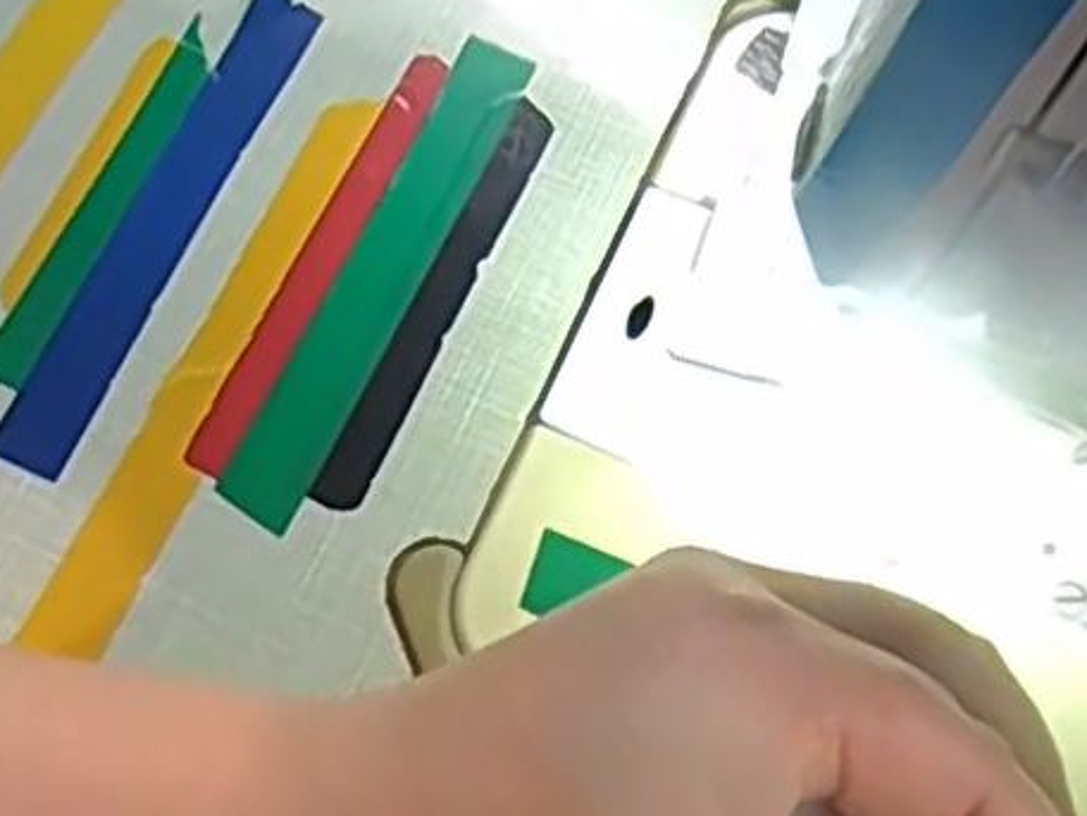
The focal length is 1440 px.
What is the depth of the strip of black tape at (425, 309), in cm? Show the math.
Edges: (539, 111), (328, 507)
Real size ≈ 9.6 cm
Size in pixels = √((539 - 328)² + (507 - 111)²) = 449 px
Distance = focal length × real size / size in pixels = 1440 × 9.6 / 449 = 30.8 cm
